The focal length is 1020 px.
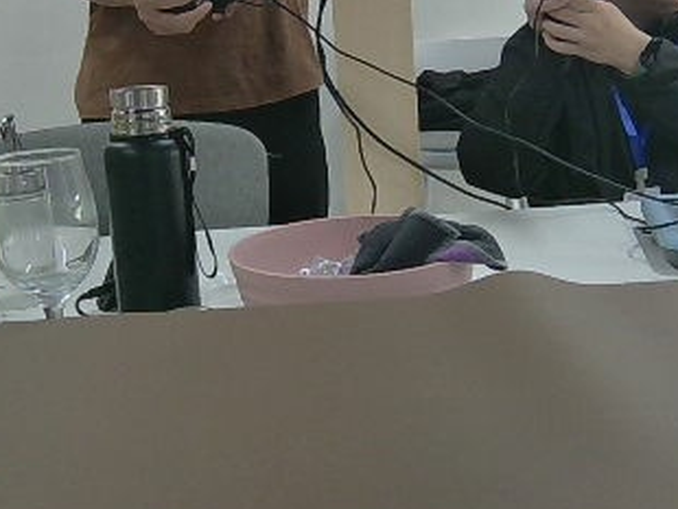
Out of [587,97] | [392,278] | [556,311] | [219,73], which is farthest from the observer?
[219,73]

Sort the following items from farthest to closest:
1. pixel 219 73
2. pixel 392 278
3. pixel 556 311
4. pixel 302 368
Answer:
pixel 219 73
pixel 392 278
pixel 556 311
pixel 302 368

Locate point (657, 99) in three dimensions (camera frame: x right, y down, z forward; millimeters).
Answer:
(408, -200, 1302)

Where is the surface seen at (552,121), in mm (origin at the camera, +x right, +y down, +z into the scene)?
(296, -186, 1408)

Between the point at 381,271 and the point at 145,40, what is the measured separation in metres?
0.929

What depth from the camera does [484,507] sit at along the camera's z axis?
1.250ft

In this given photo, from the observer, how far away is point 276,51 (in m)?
1.576

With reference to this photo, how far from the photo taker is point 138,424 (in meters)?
0.473

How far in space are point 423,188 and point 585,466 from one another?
842 millimetres

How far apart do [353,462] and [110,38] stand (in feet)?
4.124

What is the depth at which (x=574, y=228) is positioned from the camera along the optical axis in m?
1.211

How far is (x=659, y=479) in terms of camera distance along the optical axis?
392 mm

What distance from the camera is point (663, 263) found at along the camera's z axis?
41.16 inches

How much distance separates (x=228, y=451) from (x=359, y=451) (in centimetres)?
5.7

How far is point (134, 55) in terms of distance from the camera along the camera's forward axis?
154.4 centimetres

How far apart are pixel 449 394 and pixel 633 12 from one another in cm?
118.0

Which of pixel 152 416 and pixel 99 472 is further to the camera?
pixel 152 416

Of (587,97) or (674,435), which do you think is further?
(587,97)

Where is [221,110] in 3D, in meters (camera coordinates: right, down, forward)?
(-0.182, -0.225, 1.569)

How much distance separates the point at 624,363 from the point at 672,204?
2.300 feet

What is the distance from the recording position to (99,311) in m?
1.002

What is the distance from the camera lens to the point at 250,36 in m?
1.554

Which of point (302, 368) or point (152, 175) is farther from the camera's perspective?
point (152, 175)
